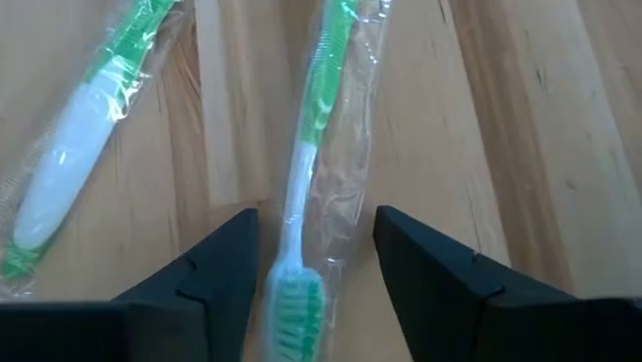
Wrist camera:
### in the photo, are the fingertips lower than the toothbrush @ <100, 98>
yes

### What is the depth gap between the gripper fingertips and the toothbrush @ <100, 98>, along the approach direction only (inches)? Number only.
0.5

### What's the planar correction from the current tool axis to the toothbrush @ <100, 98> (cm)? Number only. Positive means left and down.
+6.7, -3.3

